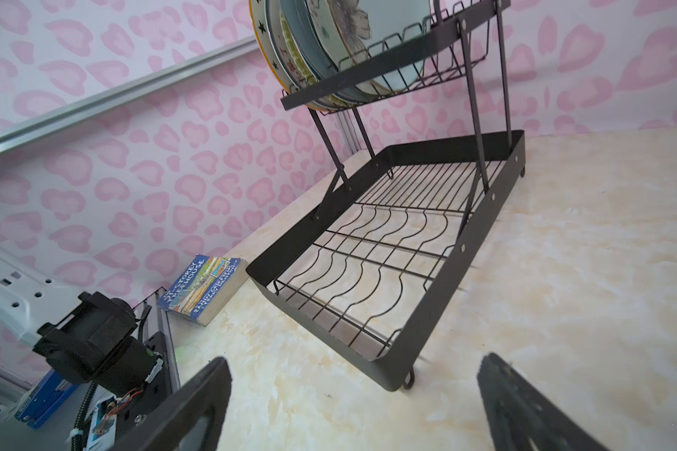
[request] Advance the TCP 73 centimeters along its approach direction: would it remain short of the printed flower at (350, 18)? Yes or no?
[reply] no
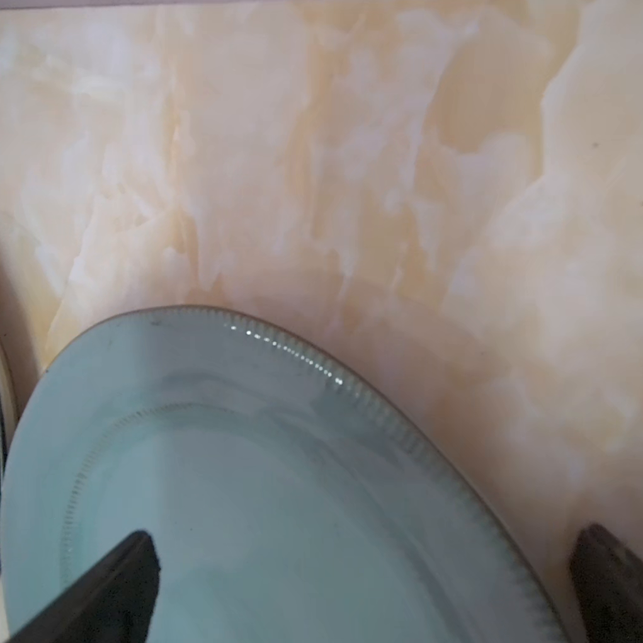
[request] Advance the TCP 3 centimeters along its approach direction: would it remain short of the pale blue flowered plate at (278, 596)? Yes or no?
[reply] no
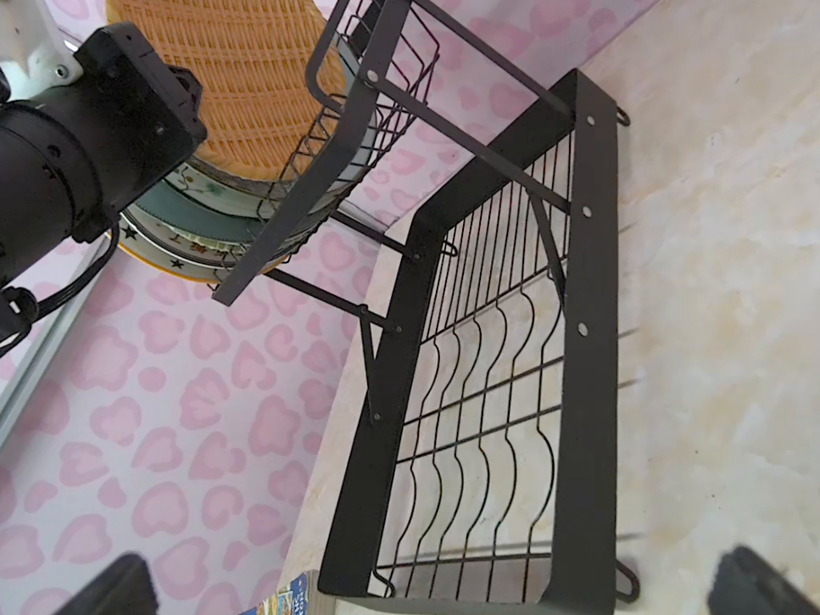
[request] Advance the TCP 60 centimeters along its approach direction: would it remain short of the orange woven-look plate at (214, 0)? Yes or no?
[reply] no
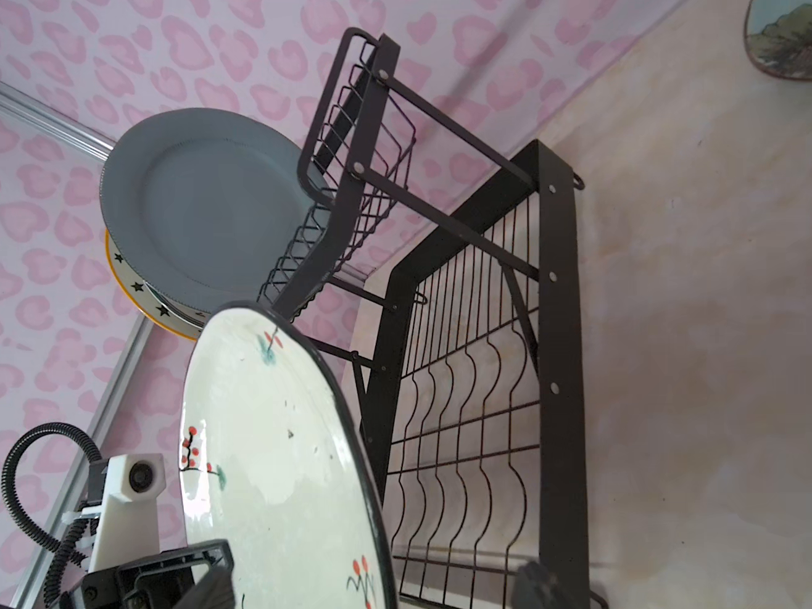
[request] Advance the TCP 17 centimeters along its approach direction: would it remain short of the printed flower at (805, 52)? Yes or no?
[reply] yes
